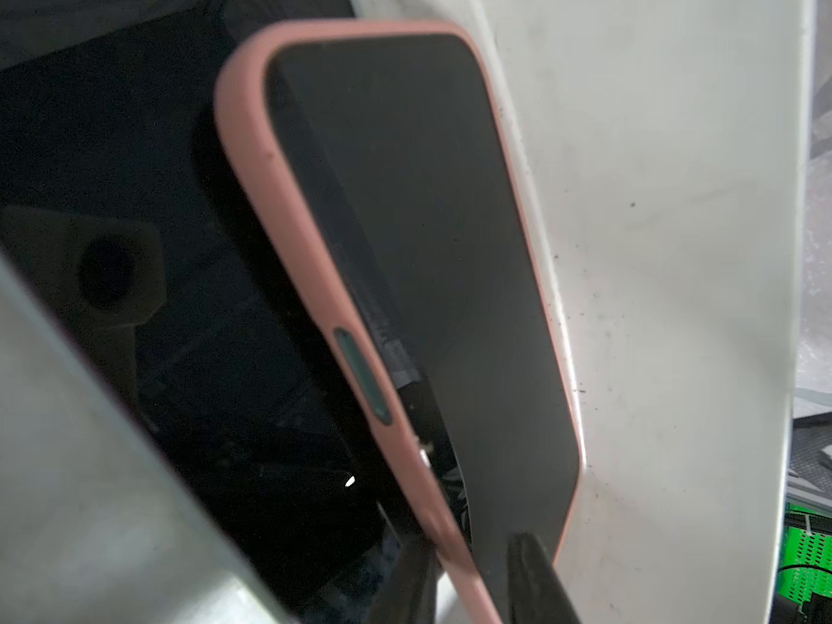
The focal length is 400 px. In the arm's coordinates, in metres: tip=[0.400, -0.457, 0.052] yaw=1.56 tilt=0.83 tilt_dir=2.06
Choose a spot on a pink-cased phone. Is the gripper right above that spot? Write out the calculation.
Pink-cased phone: pixel (256, 157)
Spot straight below the gripper: (466, 550)
Gap right in the image ≈ -0.042 m
Gap up in the image ≈ 0.079 m
Image right, in the arm's axes = (cos(yaw), sin(yaw)) = (cos(1.56), sin(1.56)) = (0.011, 1.000)
Image up, in the arm's axes = (-sin(yaw), cos(yaw)) = (-1.000, 0.011)
Move = gap right × image right + gap up × image up = -0.042 × (0.011, 1.000) + 0.079 × (-1.000, 0.011) = (-0.079, -0.041) m
Goal = tip + move = (0.400, -0.457) + (-0.079, -0.041) = (0.321, -0.498) m
Length of the move = √((-0.079)² + (-0.041)²) = 0.089 m
Lined up (within 0.02 m)? 0.089 ≥ 0.02, so no
